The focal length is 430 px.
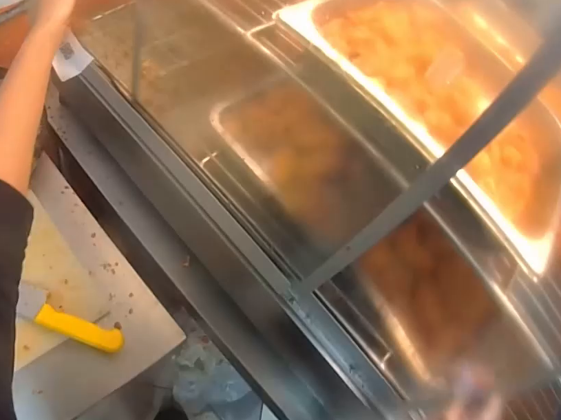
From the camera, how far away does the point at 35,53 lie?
1.151ft

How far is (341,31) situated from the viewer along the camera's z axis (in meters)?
0.408

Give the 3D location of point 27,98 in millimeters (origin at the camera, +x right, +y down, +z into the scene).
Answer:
(-230, -107, 334)

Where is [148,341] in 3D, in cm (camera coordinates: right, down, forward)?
(-19.5, 20.3, 60.2)

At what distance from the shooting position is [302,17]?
35.2 centimetres

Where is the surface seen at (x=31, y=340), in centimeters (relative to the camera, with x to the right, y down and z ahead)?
(-34.6, 19.1, 50.7)

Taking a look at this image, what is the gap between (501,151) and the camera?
456 mm

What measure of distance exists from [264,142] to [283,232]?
0.123 metres

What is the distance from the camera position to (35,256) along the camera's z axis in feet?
1.874

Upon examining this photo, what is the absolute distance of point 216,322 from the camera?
639 mm

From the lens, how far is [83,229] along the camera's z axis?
635 millimetres

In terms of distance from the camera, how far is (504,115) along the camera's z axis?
228 mm

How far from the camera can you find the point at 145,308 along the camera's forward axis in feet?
2.004
